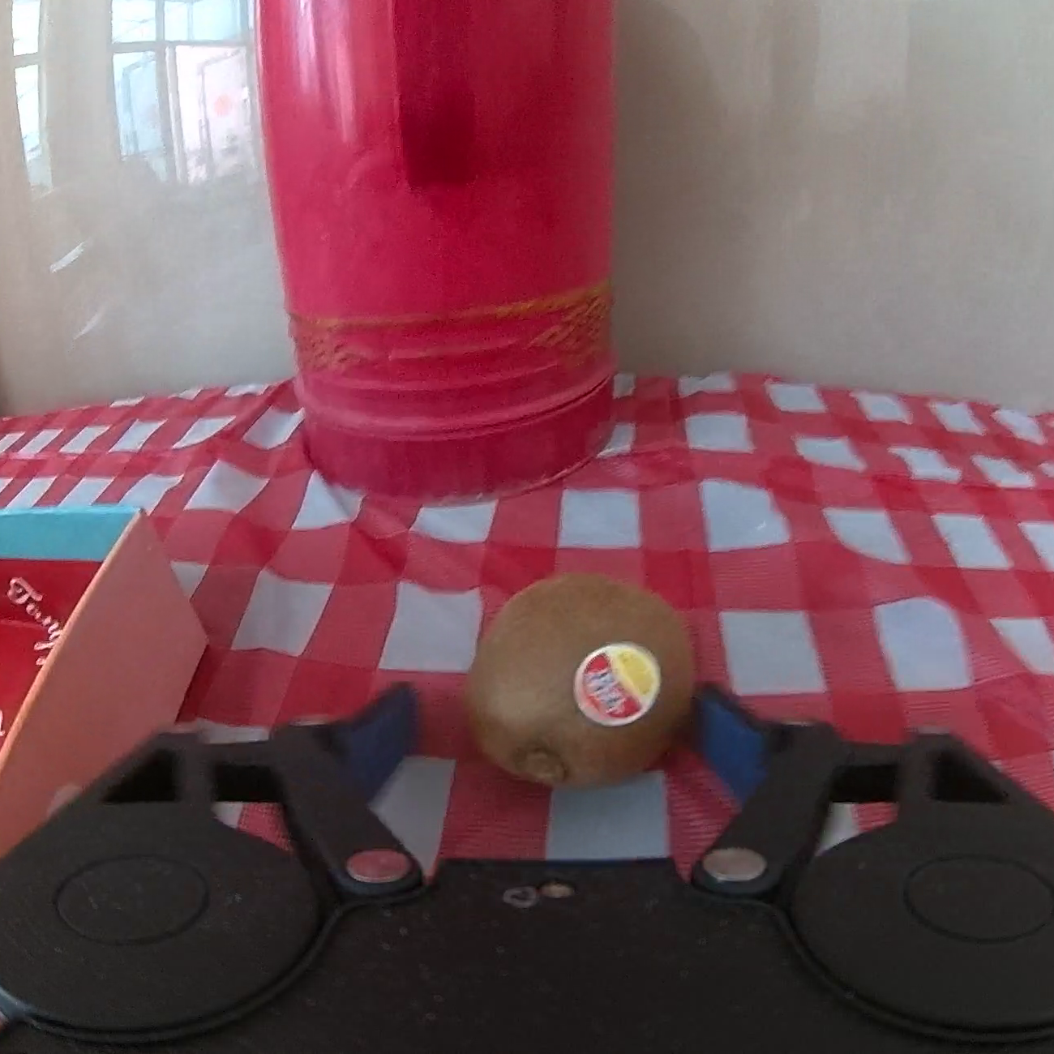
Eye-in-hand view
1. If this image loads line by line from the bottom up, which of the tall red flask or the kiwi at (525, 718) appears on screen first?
the kiwi
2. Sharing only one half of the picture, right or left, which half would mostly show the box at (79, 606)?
left
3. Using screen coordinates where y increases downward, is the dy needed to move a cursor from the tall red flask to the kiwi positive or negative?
positive
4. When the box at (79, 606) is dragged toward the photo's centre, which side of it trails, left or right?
left
